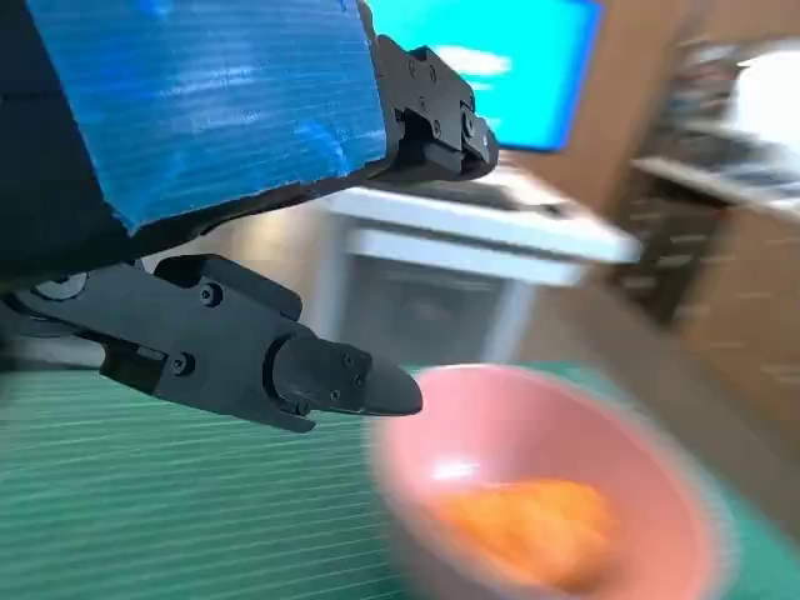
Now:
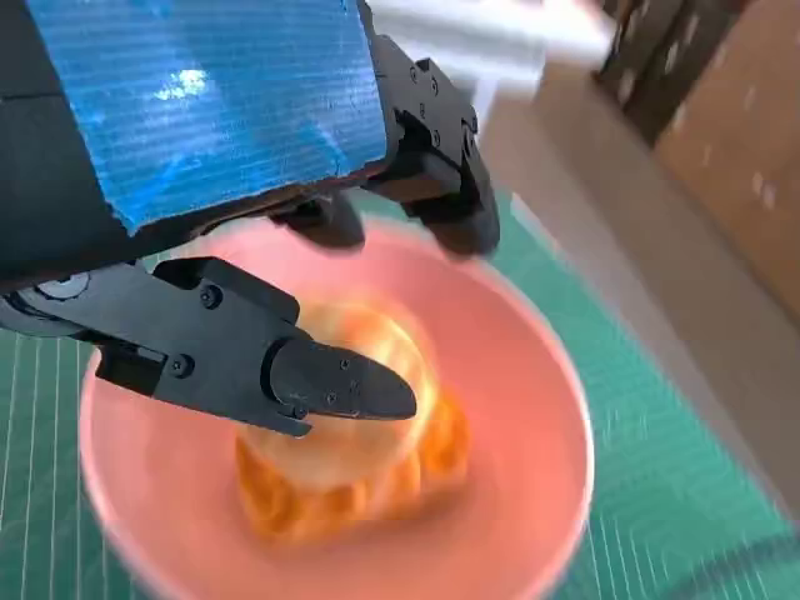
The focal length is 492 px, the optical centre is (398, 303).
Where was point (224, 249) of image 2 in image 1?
[432, 374]
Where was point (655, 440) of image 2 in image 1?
[757, 564]
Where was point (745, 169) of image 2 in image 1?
[777, 361]
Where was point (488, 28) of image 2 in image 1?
[539, 242]
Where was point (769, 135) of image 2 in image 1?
[792, 330]
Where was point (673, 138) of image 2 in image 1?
[699, 332]
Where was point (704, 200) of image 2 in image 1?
[743, 391]
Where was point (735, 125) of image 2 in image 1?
[757, 321]
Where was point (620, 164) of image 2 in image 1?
[652, 356]
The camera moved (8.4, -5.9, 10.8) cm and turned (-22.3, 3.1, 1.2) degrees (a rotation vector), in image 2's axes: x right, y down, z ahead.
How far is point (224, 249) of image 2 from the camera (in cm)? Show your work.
Same point in image 1: (432, 374)
Lens distortion: small
Corrected for the turn = (432, 374) rotated by (22.3, -3.1, -1.2) degrees = (405, 179)
Disparity in x = 405 − 224 = 181 px
Pixels from centre = 405 − 398 = 7 px
Depth = (focal length × move right − pixels from centre × move ahead) / disparity = (492 × 8.4 − 7 × 10.8) / 181 = (4132.8 − 75.6) / 181 = 4057.2 / 181 = 22.4 cm
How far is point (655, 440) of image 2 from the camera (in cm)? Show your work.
Same point in image 1: (757, 564)
Lens distortion: small
Corrected for the turn = (757, 564) rotated by (22.3, -3.1, -1.2) degrees = (685, 341)
Disparity in y = 341 − 440 = -99 px
Pixels from centre = 341 − 303 = 38 px
Depth = (focal length × move down − pixels from centre × move ahead) / disparity = (492 × (-5.9) − 38 × 10.8) / (-99) = (-2902.8 − 410.4) / (-99) = -3313.2 / (-99) = 33.5 cm
